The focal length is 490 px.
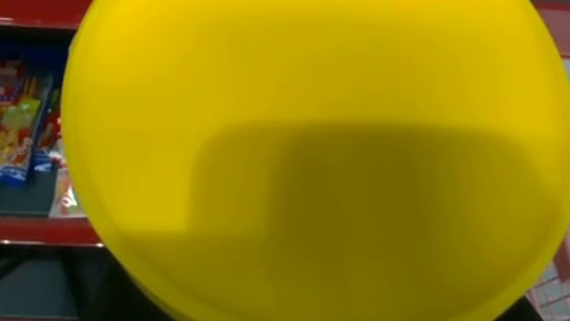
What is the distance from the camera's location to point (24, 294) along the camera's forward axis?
97.8 centimetres

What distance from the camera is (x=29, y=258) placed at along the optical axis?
1011 mm

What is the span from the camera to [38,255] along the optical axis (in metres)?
1.018

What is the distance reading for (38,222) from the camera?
653 mm

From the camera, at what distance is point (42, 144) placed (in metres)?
0.687

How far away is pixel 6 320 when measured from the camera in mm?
958

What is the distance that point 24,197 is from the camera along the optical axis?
65.9 cm
